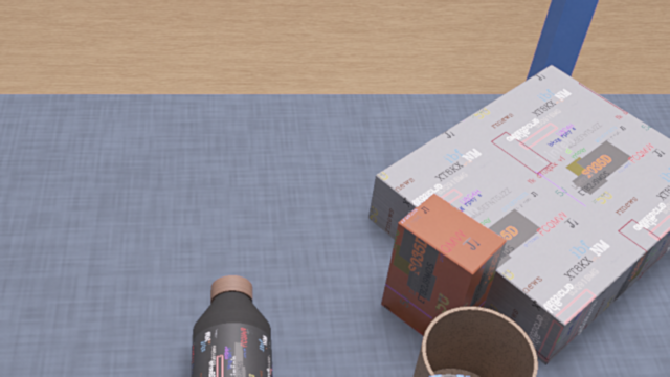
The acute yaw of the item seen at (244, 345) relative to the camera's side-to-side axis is 85 degrees.
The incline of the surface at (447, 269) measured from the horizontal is 90 degrees.
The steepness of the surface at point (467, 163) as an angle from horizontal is 0 degrees.
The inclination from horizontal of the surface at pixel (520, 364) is 90 degrees.
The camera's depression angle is 46 degrees.
